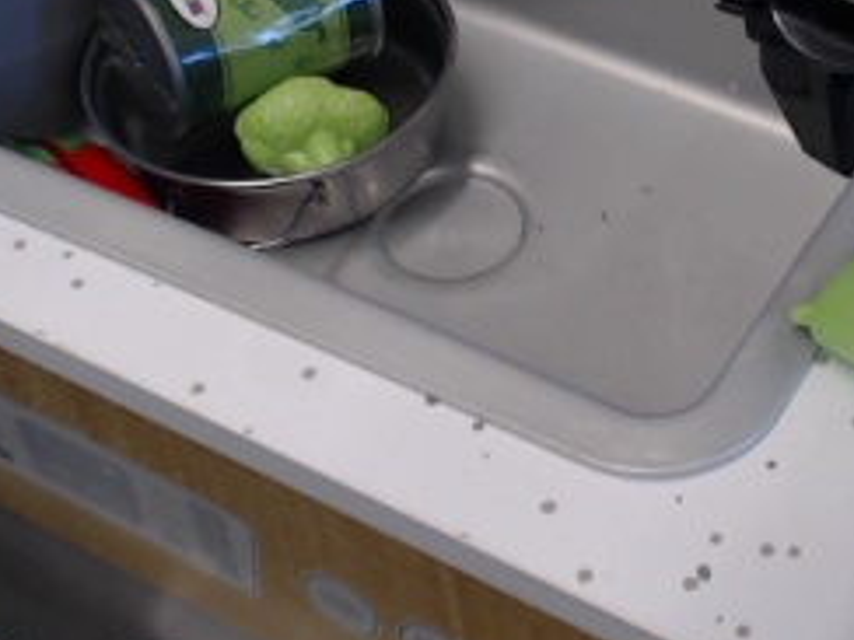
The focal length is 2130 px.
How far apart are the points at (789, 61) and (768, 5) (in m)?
0.012
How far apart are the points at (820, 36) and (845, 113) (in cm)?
2.8
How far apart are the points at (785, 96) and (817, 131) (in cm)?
1.4
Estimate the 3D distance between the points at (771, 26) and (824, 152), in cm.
4.3
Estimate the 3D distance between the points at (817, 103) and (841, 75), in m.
0.007
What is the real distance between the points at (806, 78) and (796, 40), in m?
0.010
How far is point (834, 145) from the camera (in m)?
0.414
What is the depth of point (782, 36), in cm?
38.4
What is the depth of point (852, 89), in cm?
41.0
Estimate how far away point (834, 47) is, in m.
0.385
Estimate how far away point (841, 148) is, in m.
0.418
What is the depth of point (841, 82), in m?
0.398
